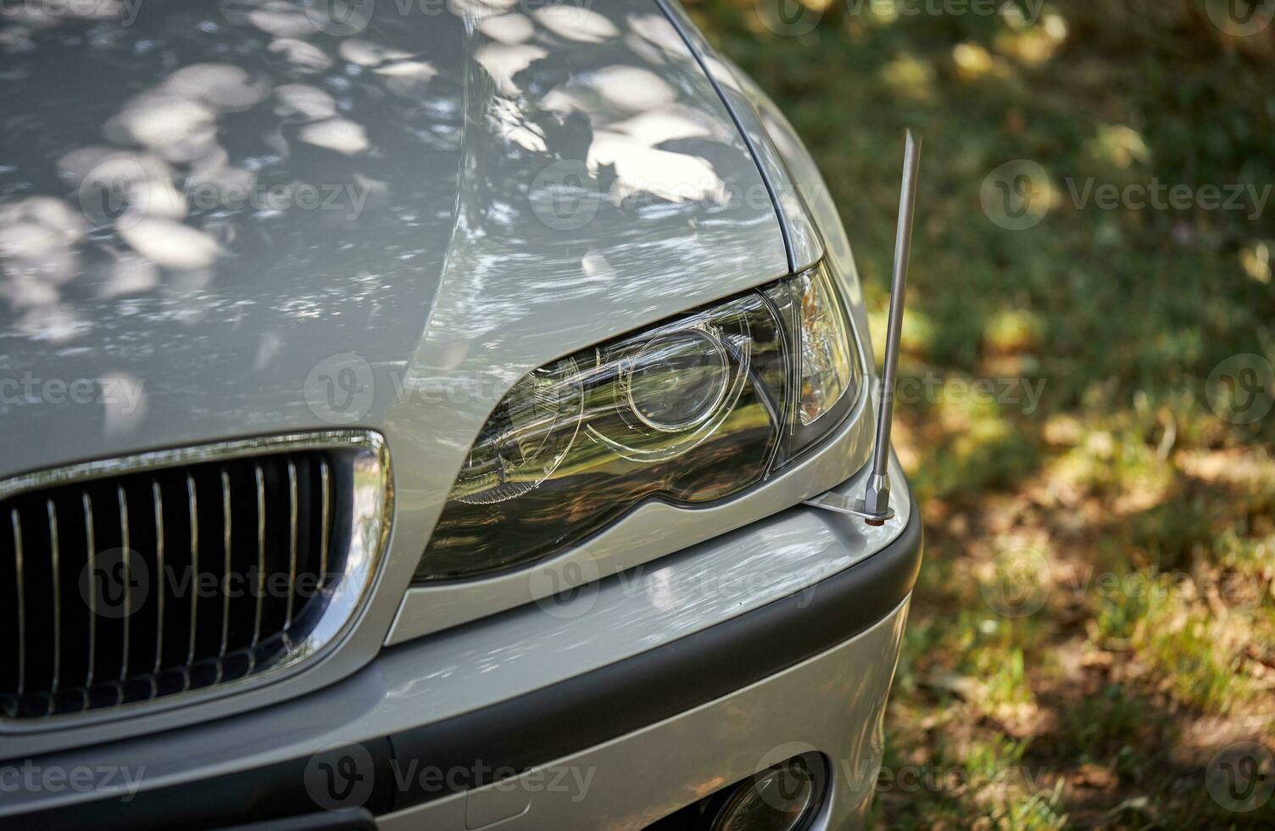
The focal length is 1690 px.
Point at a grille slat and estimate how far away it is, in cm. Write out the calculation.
Location: (125, 580)
Edge pixels: (123, 488), (123, 682)
Apparent size = 682 - 488 = 194 px
Physical size ≈ 15.4 cm
Distance from the camera = focal length * physical size / apparent size = 1690 * 15.4 / 194 = 134.2 cm
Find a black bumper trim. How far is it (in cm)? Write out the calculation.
Location: (665, 673)
Edge pixels: (398, 795), (918, 570)
Apparent size = sqrt((918 - 398)^2 + (795 - 570)^2) = 567 px
Physical size ≈ 48.2 cm
Distance from the camera = focal length * physical size / apparent size = 1690 * 48.2 / 567 = 143.7 cm
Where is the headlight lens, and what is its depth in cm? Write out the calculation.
Location: (649, 423)
Edge pixels: (416, 572), (848, 324)
Apparent size = sqrt((848 - 416)^2 + (572 - 324)^2) = 498 px
Physical size ≈ 43.8 cm
Distance from the camera = focal length * physical size / apparent size = 1690 * 43.8 / 498 = 148.6 cm
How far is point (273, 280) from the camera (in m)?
1.392
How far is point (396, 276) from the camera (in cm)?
141.3
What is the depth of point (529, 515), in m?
1.445
